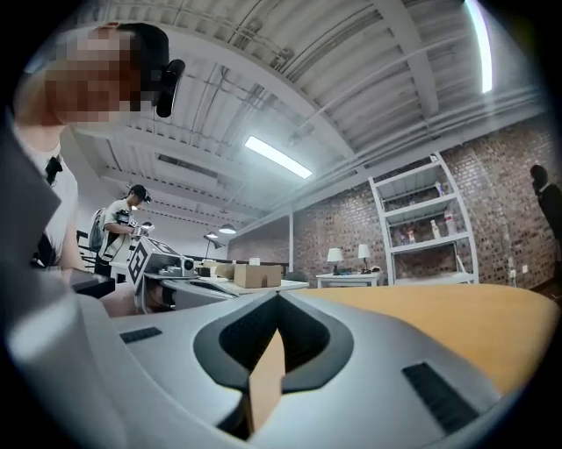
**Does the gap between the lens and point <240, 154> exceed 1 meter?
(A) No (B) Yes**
(B)

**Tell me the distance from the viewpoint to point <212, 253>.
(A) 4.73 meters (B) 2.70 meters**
(A)

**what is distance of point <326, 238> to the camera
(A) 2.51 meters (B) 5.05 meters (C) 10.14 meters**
(A)

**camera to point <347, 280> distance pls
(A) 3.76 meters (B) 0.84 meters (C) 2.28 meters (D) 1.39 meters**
(D)

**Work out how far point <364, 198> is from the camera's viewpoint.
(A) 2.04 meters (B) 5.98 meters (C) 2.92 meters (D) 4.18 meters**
(A)

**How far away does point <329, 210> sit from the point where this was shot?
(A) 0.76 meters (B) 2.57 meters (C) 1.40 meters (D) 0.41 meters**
(B)

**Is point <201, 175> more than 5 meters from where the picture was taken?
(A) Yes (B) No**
(B)

